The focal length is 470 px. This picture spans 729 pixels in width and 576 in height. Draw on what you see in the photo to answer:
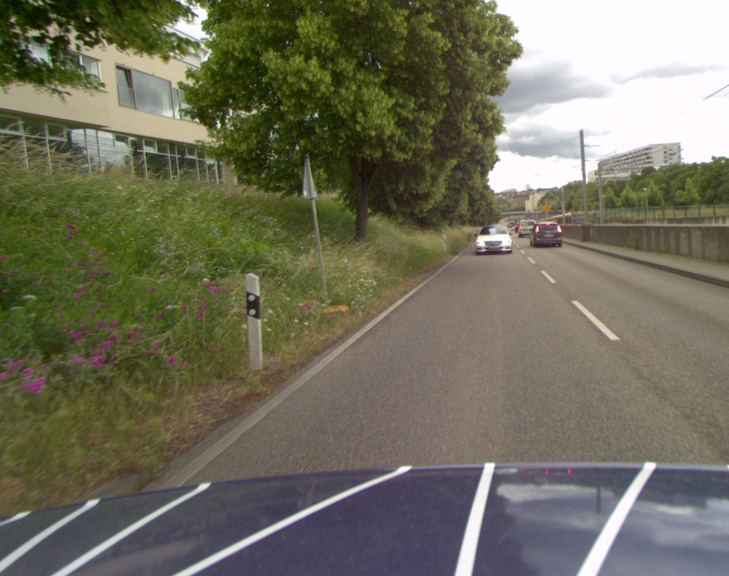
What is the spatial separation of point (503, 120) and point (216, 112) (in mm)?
9196

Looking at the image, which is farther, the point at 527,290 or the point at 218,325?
the point at 527,290

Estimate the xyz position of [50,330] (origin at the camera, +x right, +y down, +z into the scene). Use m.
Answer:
(-2.77, 0.33, 5.47)

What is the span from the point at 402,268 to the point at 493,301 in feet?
16.9

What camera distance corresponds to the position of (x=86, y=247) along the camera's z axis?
883 centimetres

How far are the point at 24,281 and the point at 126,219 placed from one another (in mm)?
3523

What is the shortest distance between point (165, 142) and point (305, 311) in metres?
24.7

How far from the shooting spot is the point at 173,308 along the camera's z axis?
7.02 meters

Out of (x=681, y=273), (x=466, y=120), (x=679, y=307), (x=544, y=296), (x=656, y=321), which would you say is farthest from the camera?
(x=466, y=120)

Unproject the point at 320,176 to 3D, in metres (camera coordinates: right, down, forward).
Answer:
(-0.97, -2.85, 12.62)

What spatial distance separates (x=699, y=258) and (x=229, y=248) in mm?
12808

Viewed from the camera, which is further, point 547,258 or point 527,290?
point 547,258

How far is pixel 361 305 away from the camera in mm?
9367

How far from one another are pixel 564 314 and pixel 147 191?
8.30 meters

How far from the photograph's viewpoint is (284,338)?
728 centimetres

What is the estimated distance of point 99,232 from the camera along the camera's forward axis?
9270 mm

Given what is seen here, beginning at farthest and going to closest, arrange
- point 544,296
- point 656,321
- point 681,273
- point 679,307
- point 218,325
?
point 681,273
point 544,296
point 679,307
point 656,321
point 218,325

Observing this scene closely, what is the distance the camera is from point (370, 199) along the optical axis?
20.2 m

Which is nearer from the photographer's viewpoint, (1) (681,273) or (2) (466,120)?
(1) (681,273)

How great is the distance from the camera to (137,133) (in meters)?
26.8

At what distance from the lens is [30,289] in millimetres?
5851

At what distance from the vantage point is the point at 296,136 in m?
13.2

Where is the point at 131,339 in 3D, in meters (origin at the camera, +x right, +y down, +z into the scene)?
(-2.36, 0.50, 6.11)
